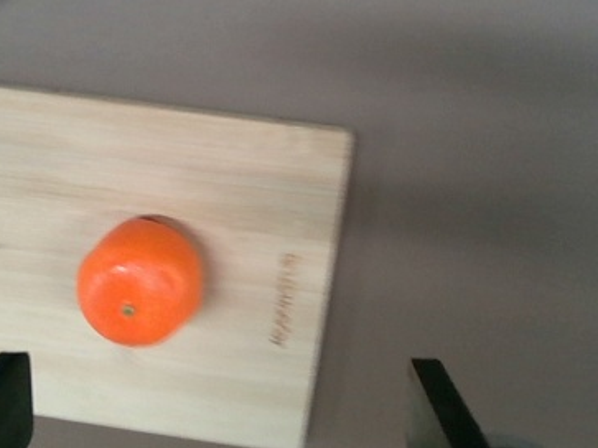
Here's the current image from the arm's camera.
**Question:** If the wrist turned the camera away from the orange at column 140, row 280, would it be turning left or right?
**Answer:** right

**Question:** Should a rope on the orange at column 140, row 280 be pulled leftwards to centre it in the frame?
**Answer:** no

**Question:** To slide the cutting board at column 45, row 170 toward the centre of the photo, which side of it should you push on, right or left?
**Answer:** left

